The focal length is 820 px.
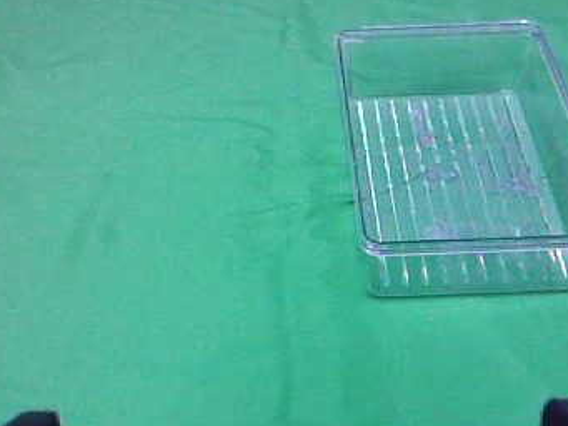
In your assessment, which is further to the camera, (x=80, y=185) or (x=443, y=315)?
(x=80, y=185)

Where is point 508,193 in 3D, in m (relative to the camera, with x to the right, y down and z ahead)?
(0.137, -0.012, 0.500)

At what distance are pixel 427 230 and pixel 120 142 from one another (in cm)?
20.8

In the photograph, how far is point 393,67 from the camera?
0.558 m

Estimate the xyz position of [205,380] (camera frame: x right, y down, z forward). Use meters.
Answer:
(-0.040, 0.085, 0.414)

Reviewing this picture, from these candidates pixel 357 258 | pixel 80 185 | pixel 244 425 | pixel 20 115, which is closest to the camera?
pixel 244 425

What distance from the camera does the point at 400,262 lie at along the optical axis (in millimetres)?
428

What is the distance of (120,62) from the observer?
60.0cm

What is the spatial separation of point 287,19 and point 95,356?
0.322m

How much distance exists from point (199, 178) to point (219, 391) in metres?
0.155

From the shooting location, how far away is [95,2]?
25.73 inches

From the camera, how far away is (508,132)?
0.540 metres

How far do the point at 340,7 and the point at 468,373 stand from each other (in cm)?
33.7

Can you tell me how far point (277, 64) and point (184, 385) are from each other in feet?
0.888

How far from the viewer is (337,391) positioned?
407mm

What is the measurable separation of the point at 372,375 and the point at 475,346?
0.057 metres

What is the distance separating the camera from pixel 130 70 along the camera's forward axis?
1.943 ft

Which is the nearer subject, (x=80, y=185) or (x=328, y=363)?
(x=328, y=363)

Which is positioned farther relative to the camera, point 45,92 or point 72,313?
point 45,92

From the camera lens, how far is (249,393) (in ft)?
1.339

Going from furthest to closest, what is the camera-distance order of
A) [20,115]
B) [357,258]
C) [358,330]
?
[20,115] > [357,258] > [358,330]

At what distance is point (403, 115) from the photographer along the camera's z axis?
55.3cm

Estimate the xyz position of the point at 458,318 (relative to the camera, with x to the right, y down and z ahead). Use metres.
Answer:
(0.094, 0.057, 0.437)
